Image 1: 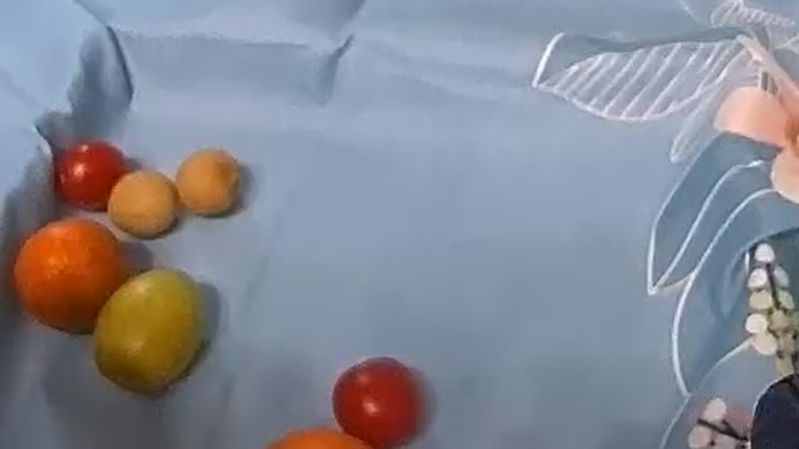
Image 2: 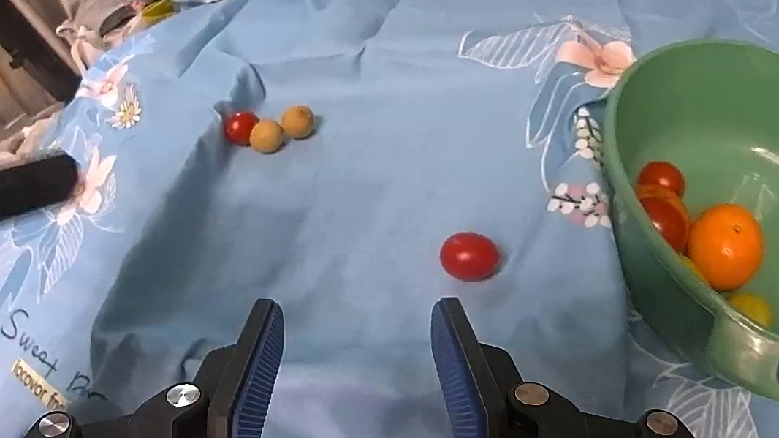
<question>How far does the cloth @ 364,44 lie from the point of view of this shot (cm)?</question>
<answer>36.8</answer>
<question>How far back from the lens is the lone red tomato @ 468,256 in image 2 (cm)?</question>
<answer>22.4</answer>
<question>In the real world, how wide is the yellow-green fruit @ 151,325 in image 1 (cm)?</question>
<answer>3.7</answer>
